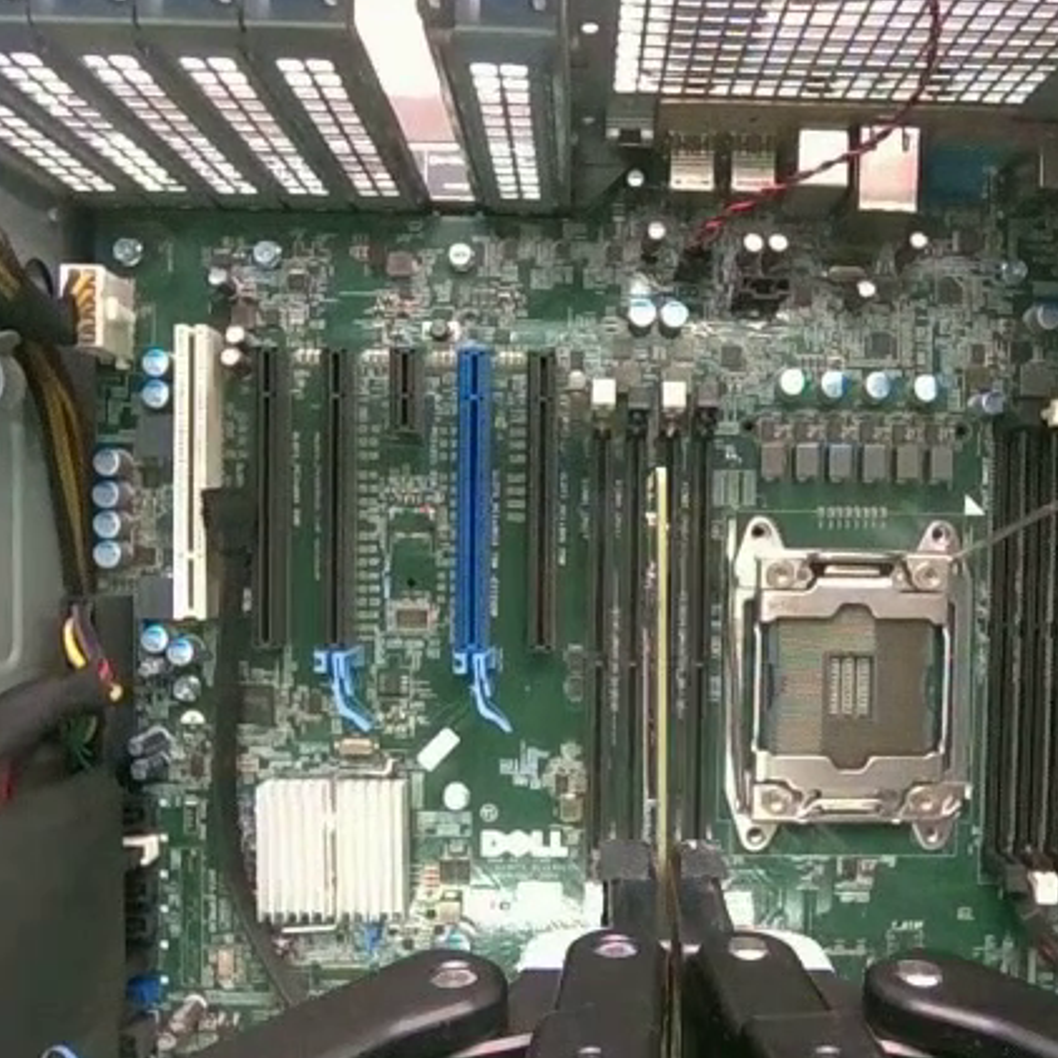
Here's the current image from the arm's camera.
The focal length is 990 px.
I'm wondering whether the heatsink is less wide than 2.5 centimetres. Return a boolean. false
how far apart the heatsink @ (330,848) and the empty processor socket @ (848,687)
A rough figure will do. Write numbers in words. seventeen centimetres
